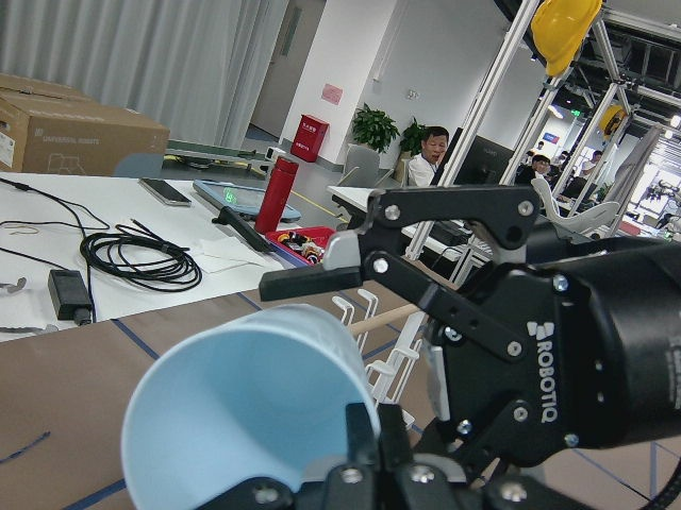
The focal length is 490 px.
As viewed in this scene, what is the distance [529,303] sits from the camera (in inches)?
7.39

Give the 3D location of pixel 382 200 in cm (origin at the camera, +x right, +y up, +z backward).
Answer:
(1.4, 2.0, -17.7)

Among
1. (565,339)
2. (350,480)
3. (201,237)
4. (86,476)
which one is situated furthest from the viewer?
(201,237)

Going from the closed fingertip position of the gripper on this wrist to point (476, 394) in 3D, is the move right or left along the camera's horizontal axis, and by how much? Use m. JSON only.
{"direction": "right", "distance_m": 0.039}

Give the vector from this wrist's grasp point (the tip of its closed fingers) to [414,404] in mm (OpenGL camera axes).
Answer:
(98, -172, -607)

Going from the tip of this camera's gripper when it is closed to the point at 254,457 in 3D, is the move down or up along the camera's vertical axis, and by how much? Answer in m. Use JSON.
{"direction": "down", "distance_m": 0.020}

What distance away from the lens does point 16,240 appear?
2.924 feet

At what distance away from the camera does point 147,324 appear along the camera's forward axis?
69.0 cm

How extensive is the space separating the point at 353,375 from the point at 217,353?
0.07 m

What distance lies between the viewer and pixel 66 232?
38.91 inches

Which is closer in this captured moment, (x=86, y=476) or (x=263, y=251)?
(x=86, y=476)

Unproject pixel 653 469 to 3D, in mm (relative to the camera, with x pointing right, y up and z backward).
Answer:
(547, -374, -865)

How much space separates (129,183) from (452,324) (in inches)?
53.02

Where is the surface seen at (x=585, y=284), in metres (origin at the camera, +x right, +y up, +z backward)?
(0.088, -0.010, -0.179)

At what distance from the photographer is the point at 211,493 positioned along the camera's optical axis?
17.1cm

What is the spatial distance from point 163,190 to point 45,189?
0.31 metres

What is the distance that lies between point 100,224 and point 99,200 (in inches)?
5.54

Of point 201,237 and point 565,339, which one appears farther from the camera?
point 201,237

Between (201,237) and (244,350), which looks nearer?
(244,350)

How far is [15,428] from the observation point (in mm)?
465

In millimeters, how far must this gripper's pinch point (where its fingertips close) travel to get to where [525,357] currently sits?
67

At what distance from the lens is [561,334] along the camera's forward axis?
7.46 inches

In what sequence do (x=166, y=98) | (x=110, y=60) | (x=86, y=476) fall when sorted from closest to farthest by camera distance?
(x=86, y=476), (x=110, y=60), (x=166, y=98)

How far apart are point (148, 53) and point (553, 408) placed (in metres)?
4.06

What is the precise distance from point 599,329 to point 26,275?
88.1 centimetres

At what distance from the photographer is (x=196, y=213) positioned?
133.5 cm

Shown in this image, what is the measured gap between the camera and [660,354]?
16.6 cm
